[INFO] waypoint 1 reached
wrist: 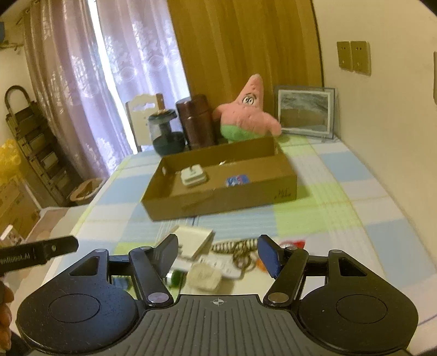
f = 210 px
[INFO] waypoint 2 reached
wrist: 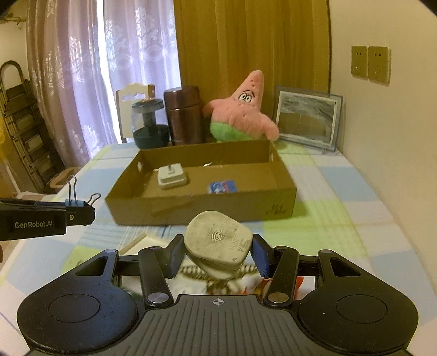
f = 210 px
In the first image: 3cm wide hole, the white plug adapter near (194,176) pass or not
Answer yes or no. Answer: no
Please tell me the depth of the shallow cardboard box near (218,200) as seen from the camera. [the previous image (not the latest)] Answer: 42.0cm from the camera.
